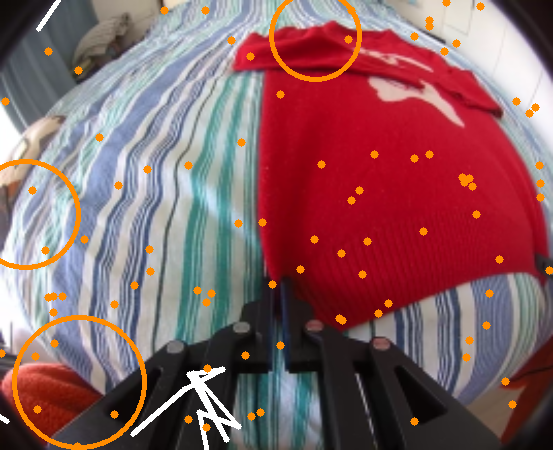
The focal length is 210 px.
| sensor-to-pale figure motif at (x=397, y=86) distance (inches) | 6.8 |
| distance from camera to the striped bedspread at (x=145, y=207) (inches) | 5.0 |
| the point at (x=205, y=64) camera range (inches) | 9.4 |
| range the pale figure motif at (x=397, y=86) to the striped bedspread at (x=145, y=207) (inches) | 10.9 |
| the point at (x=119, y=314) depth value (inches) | 3.9 |
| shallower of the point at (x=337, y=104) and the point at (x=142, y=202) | point at (x=142, y=202) |
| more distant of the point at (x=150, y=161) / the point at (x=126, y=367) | point at (x=150, y=161) |
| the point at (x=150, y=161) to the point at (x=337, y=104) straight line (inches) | 6.5 |
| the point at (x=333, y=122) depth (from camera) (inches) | 5.7 |
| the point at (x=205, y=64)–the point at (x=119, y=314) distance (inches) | 13.2 |
